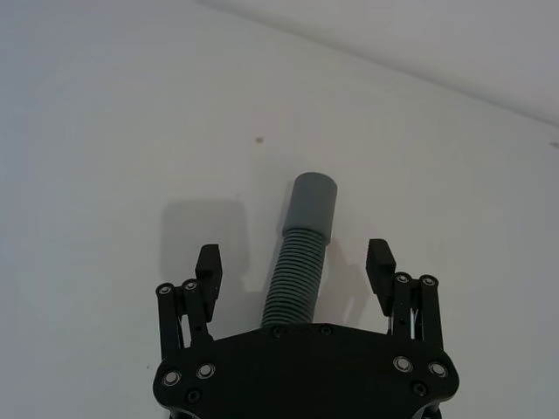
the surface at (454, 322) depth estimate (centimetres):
20.2
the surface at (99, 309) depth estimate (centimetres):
18.7
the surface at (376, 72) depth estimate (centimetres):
34.5
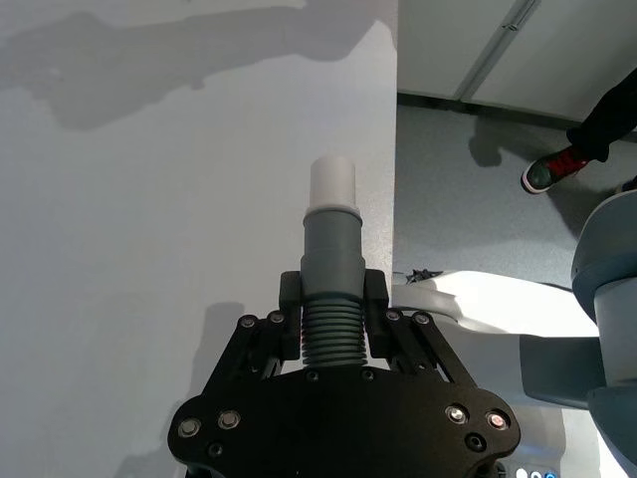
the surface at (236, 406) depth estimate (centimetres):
11.4
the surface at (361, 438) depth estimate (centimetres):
10.4
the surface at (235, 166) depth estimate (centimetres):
30.3
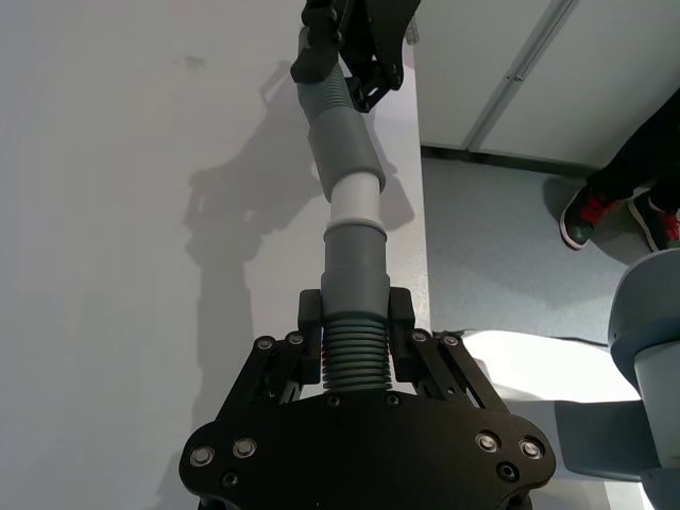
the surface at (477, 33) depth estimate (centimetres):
104.9
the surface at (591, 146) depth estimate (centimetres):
140.6
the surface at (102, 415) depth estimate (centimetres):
22.7
